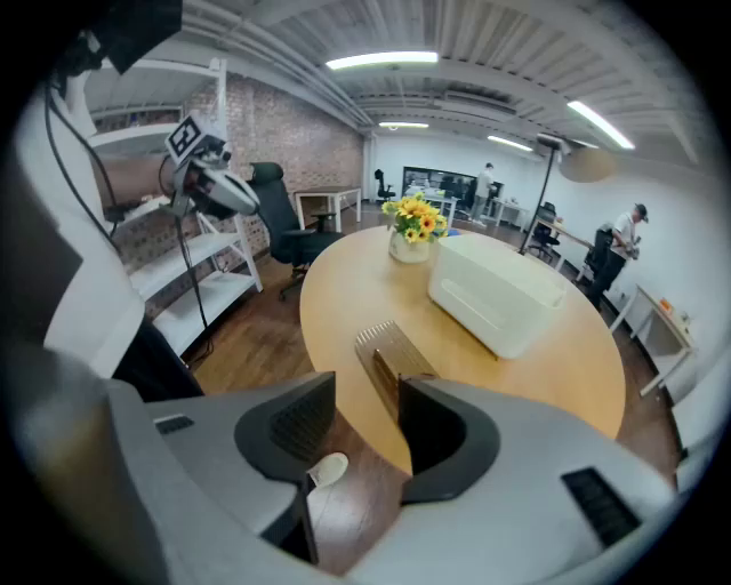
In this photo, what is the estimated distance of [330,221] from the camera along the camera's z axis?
330.4 centimetres

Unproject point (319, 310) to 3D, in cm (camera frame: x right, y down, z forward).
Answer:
(-8.6, 4.0, 30.6)

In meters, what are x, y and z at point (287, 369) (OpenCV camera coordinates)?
(-0.466, 0.480, 0.905)

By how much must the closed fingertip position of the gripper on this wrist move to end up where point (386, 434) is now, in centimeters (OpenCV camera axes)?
(2.8, 9.9, 3.9)

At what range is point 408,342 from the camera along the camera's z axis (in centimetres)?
24.5

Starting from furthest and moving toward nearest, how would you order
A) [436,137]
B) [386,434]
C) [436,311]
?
[436,137], [436,311], [386,434]

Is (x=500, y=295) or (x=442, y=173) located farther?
(x=442, y=173)

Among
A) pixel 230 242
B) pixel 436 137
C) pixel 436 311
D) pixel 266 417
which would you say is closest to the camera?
pixel 266 417

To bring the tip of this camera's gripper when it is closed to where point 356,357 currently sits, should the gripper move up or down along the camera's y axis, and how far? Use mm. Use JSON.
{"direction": "down", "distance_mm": 42}

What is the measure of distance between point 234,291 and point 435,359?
1.480m

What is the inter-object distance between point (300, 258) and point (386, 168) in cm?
496.7

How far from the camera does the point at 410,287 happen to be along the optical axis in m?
0.363

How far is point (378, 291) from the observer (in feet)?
1.150

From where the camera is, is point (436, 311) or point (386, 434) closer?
point (386, 434)

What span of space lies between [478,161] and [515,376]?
5839mm

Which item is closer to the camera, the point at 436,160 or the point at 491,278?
the point at 491,278

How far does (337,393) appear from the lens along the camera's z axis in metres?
0.184

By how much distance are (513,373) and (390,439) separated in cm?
19.1

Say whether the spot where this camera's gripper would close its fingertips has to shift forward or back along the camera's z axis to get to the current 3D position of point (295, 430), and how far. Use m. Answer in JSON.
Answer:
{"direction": "back", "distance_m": 0.045}

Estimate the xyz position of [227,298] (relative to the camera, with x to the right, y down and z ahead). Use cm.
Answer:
(-104.8, 8.0, 109.4)

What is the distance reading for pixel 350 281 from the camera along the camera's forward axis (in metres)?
0.384

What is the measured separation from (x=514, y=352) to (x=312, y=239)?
139.1 cm

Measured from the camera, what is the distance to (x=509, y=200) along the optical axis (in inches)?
153.71

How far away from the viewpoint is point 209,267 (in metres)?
1.341

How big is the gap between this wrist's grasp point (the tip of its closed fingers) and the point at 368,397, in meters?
0.106

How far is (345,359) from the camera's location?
22.4cm

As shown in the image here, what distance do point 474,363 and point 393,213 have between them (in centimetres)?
39.1
